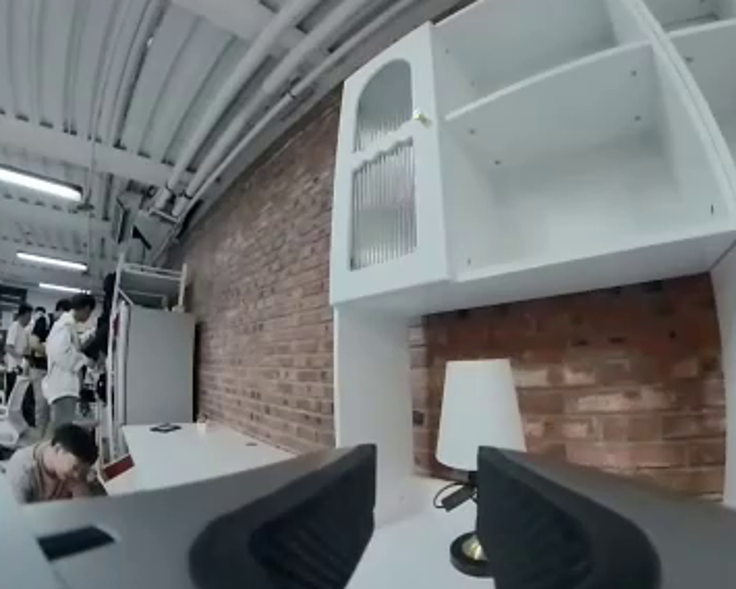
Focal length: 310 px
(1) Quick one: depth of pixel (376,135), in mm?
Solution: 668 millimeters.
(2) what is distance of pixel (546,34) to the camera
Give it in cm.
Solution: 55.3 centimeters.
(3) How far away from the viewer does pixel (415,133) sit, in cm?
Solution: 57.0 centimeters.
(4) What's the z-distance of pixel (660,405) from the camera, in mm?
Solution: 435 millimeters.
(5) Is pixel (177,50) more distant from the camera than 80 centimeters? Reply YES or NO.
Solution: YES.
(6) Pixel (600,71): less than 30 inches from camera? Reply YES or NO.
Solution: YES.
